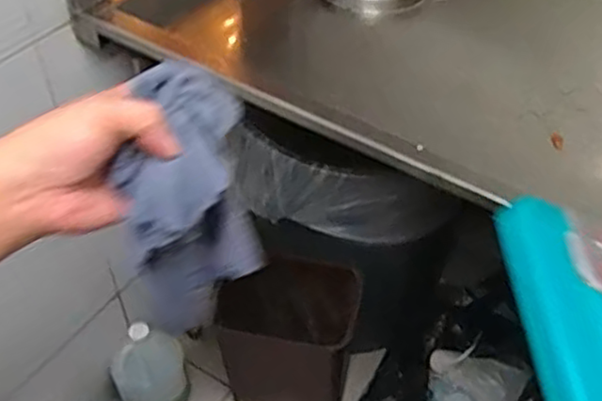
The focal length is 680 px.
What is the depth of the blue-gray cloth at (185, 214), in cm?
49.4
